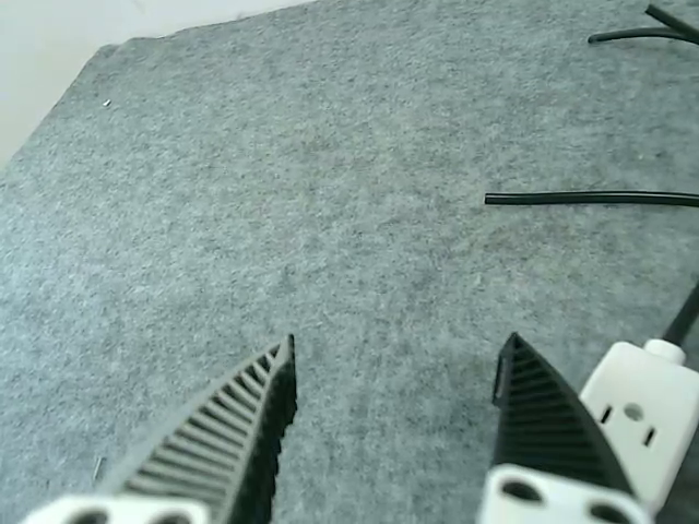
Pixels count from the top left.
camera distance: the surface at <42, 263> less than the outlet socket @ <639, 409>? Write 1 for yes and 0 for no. 0
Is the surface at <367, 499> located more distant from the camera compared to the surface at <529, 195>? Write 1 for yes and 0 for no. 0
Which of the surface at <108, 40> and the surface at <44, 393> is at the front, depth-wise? The surface at <44, 393>
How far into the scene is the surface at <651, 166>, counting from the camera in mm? Approximately 215 mm
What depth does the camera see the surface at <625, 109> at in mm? Approximately 237 mm
